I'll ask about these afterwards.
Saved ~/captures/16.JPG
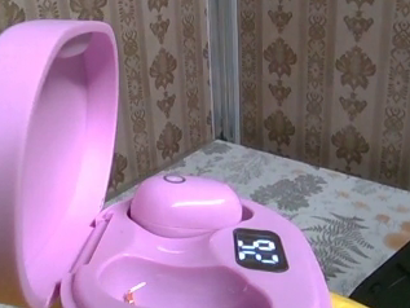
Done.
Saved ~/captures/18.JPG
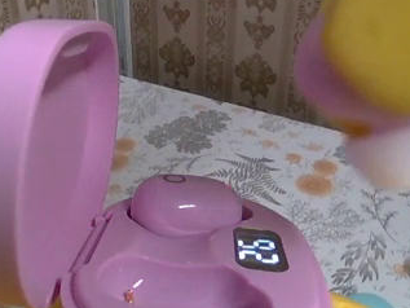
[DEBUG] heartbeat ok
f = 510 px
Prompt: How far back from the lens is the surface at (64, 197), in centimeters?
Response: roughly 8.7 centimeters

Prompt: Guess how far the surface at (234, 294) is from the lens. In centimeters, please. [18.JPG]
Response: roughly 7.5 centimeters

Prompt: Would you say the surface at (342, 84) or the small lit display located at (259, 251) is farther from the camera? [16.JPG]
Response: the surface at (342, 84)

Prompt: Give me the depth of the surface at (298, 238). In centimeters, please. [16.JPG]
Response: roughly 9.0 centimeters

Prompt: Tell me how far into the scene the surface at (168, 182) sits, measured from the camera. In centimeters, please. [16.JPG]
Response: roughly 9.4 centimeters

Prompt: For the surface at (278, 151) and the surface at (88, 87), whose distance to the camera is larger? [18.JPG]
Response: the surface at (278, 151)

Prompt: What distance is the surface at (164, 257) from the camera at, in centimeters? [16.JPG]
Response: roughly 8.1 centimeters

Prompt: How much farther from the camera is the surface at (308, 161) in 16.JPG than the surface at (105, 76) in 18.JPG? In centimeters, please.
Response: 85.5 centimeters

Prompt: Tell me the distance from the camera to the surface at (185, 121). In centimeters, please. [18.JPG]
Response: roughly 70.0 centimeters

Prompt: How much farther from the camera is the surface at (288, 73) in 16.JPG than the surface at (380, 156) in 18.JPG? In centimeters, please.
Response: 84.0 centimeters

